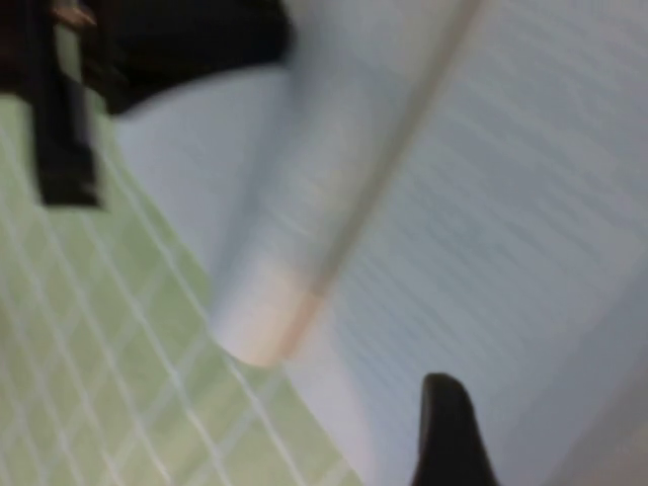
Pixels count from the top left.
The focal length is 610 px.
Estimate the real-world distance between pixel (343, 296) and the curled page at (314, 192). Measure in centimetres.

The estimated distance from the curled page at (314, 192) to pixel (343, 296) is 4.1 centimetres.

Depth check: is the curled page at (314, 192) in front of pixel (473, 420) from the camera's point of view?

No

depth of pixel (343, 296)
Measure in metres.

Pixel (343, 296) has a depth from the camera of 0.234 metres.

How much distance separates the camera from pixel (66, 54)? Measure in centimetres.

From where the picture was taken, pixel (66, 54) is about 20.1 centimetres away.

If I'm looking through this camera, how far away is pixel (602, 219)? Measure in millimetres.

The camera is separated from pixel (602, 219) by 176 millimetres.

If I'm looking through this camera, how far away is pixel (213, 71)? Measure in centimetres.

The camera sees pixel (213, 71) at a depth of 23.3 centimetres.

